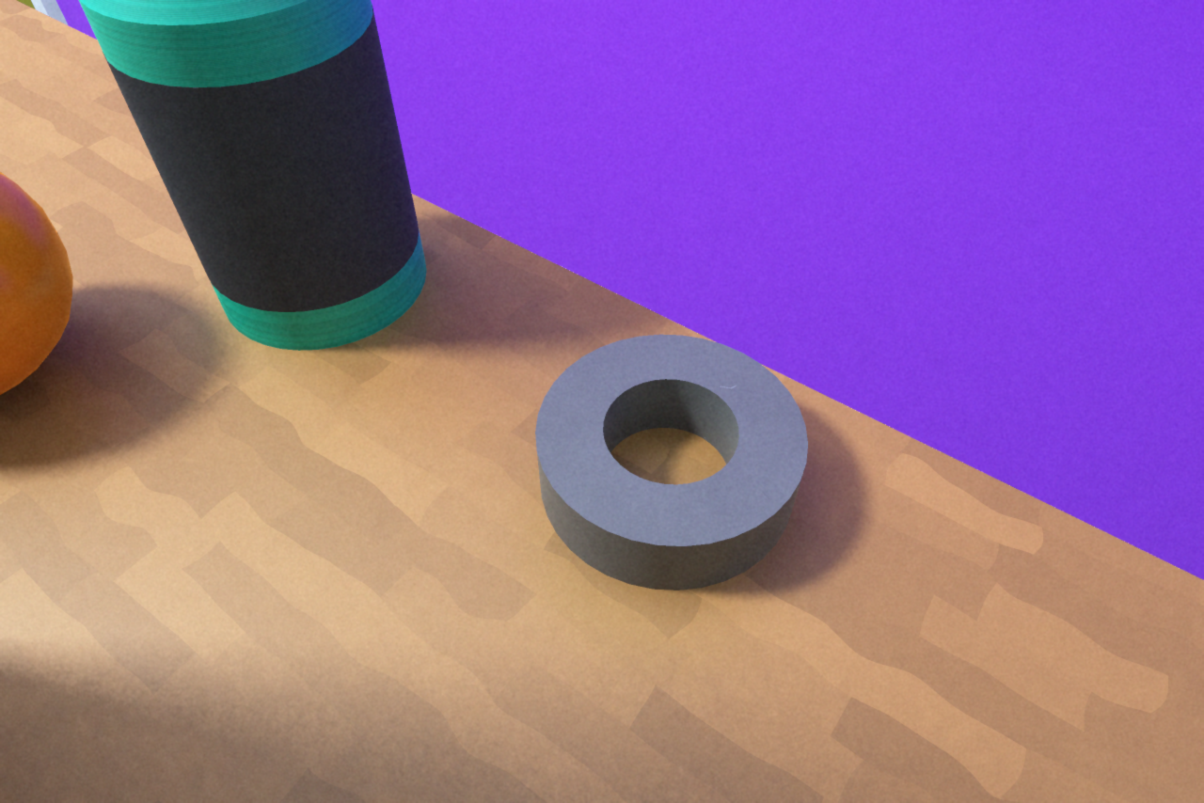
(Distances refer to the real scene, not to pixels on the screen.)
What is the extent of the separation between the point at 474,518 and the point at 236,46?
0.116 m

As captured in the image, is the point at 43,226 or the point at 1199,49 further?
the point at 1199,49

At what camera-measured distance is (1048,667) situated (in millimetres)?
176

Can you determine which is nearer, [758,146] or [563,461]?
[563,461]

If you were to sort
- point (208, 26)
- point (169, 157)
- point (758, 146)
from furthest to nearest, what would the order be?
point (758, 146), point (169, 157), point (208, 26)

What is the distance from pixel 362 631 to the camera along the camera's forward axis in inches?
7.18

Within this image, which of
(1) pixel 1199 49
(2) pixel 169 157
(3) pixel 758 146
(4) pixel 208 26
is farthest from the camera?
(3) pixel 758 146

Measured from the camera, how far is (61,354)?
239 mm

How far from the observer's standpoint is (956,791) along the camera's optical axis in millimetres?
160

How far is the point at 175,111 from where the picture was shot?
0.605 ft

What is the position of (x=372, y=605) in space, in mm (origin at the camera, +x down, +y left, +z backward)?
(46, 52, -187)

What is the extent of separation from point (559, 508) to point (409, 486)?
0.143 ft

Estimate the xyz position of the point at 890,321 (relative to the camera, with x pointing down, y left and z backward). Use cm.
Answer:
(-5.2, -18.7, -53.8)

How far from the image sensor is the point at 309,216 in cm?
20.8

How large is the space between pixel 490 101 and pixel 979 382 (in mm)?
408

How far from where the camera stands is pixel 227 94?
0.593 ft

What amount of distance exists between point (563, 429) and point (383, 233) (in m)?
0.079

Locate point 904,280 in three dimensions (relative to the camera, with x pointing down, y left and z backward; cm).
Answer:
(-7.5, -18.7, -51.2)

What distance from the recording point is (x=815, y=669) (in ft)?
0.579

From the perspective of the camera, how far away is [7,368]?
20.8cm

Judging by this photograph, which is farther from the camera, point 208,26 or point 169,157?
point 169,157

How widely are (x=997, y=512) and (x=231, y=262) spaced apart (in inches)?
8.04

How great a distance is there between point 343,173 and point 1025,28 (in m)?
0.338
